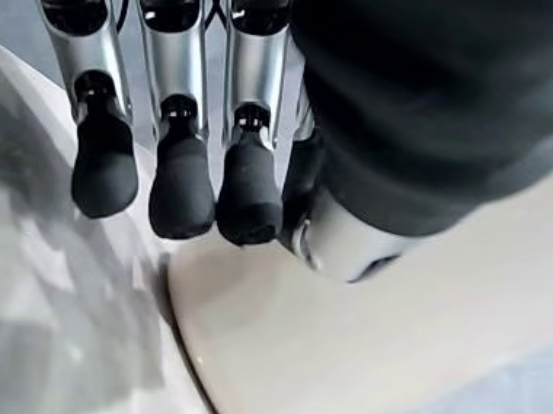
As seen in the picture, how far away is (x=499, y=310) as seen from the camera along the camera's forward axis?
0.498 feet

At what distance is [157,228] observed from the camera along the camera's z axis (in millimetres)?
132

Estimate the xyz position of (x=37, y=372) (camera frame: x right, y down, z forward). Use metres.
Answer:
(-0.043, 0.030, 0.079)

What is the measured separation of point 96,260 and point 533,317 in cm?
13.4

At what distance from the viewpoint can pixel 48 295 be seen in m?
0.095

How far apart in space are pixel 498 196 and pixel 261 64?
0.079 metres

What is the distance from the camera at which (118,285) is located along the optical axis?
13.4cm

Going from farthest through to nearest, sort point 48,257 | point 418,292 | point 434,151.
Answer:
point 418,292 > point 48,257 > point 434,151

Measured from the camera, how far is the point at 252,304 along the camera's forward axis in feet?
0.518

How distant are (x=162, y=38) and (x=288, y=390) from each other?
0.400 ft

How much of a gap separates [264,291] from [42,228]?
0.253 ft

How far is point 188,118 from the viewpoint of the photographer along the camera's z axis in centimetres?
14.8

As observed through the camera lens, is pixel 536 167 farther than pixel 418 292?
No

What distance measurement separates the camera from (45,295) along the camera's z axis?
0.309 ft

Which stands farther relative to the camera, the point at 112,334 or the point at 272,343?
the point at 272,343

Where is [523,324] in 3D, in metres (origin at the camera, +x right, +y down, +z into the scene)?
(0.076, 0.036, 0.153)

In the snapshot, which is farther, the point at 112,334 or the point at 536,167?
the point at 112,334

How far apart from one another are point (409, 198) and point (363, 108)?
0.061 ft

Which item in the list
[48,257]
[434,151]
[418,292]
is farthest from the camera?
[418,292]

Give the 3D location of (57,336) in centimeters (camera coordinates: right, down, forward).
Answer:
(-4.5, 2.7, 9.0)

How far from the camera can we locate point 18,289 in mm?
85

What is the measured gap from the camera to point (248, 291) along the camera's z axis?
159 mm
